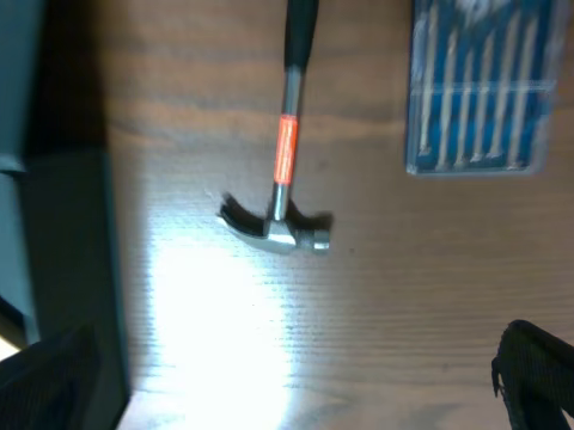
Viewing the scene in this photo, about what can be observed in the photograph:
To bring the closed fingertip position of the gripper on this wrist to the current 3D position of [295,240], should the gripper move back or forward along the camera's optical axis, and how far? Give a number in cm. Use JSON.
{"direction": "forward", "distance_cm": 13.1}

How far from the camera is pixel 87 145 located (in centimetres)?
21.9

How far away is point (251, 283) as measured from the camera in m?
0.247

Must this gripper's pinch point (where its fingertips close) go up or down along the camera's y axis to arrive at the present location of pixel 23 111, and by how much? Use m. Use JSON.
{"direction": "up", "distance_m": 0.075}

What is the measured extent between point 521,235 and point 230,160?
183 millimetres

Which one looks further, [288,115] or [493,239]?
[493,239]

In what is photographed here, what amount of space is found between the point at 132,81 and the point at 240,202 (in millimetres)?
90

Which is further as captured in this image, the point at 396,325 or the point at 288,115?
the point at 396,325

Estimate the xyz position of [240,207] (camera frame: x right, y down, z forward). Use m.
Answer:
(-0.028, -0.005, 0.232)

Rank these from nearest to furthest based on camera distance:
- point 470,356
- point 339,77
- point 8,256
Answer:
point 339,77
point 8,256
point 470,356

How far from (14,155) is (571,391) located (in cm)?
18.0

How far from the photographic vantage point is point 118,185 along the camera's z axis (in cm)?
22.8

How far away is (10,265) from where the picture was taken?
239 mm

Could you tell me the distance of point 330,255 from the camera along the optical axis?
24.2 centimetres

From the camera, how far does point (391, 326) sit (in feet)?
0.844

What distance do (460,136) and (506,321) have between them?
0.131m

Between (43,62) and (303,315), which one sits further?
(303,315)

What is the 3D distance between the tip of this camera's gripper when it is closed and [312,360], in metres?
0.182

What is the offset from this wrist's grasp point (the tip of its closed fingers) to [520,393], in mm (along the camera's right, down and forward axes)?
(54, 5, -10)

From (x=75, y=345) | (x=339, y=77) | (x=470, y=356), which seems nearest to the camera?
(x=75, y=345)

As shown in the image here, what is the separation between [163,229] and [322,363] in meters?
0.139

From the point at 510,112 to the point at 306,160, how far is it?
11.2 cm

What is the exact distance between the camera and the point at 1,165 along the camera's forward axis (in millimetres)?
145

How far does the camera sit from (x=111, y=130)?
21.9 centimetres

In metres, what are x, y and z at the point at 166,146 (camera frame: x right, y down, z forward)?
(-0.069, -0.040, 0.222)

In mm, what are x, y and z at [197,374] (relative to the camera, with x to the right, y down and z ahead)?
(-62, 110, 266)

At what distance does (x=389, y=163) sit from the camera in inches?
8.90
